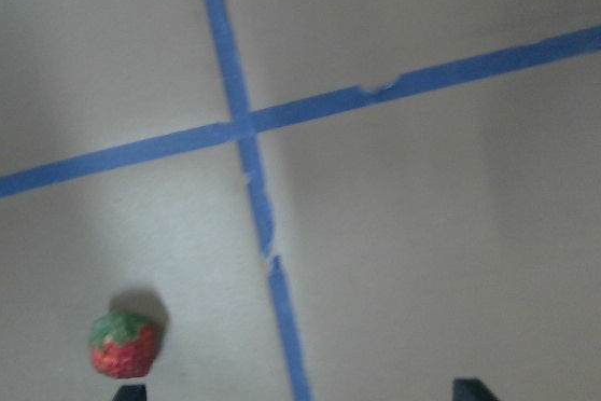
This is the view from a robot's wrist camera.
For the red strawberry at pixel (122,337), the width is 0.03 metres.
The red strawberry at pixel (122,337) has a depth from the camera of 0.24 metres.
